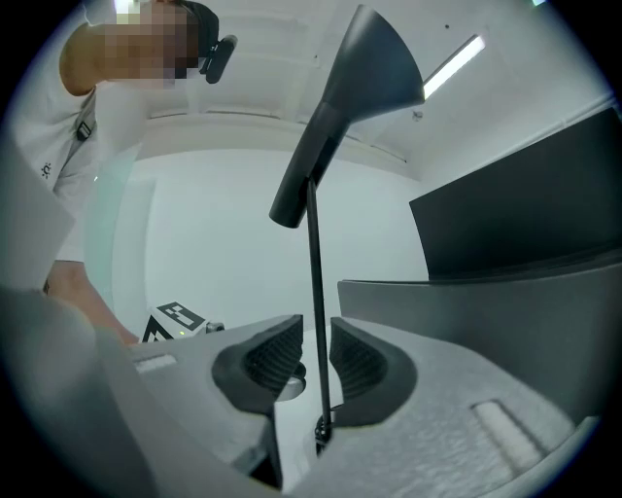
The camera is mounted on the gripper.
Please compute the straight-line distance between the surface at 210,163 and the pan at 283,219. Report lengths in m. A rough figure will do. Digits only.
no pan in this image

